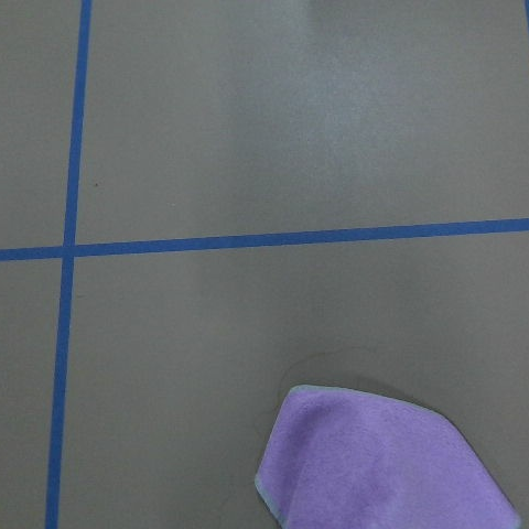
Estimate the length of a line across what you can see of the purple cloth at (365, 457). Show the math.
True size ≈ 14.9 cm
Edge pixels: (263, 457), (476, 457)
Size in pixels = 476 - 263 = 213 px
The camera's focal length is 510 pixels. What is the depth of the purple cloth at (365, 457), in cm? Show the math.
Depth = focal length * true size / size in pixels = 510 * 14.9 / 213 = 35.7 cm
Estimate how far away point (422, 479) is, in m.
0.34
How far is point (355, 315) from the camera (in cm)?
39.2
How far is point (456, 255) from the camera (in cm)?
39.7
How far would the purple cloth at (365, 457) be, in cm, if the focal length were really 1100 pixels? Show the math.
Depth = focal length * true size / size in pixels = 1100 * 14.9 / 213 = 76.9 cm
